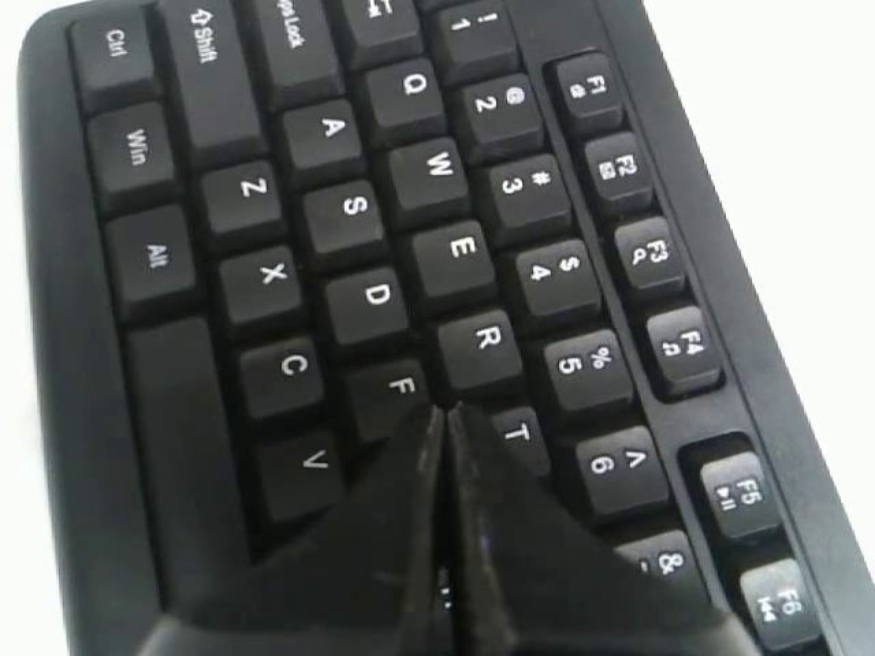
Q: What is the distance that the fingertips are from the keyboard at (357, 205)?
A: About 5.7 centimetres straight-line.
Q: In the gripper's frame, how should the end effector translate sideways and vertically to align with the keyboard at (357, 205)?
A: You'd move 1.7 centimetres to the left and 4.5 centimetres up.
